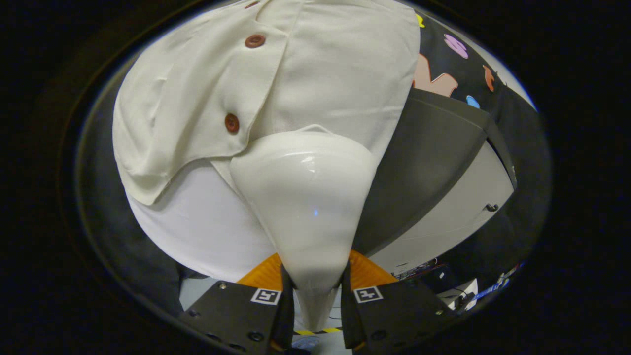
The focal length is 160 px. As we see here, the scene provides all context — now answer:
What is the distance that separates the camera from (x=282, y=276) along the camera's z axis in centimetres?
8.8

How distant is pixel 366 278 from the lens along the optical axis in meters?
0.082

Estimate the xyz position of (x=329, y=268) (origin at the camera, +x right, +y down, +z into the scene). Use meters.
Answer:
(0.006, 0.068, 0.093)

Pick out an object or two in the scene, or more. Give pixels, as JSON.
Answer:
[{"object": "glossy white plastic garment steamer", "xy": [303, 197]}, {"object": "cream button-front shirt", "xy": [276, 84]}, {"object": "dark grey panel", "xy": [424, 162]}]

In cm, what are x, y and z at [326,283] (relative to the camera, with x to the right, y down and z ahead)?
(0.4, 8.4, 9.2)

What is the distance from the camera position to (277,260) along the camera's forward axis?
0.112 meters

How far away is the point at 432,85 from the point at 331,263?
719mm

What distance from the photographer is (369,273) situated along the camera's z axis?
0.287ft

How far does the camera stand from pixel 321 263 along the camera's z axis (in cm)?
9.3

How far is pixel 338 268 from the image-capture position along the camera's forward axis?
9.5 centimetres

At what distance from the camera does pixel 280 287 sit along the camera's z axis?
7.3 centimetres

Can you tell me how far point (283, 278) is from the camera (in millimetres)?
85

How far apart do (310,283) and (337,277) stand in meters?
0.020
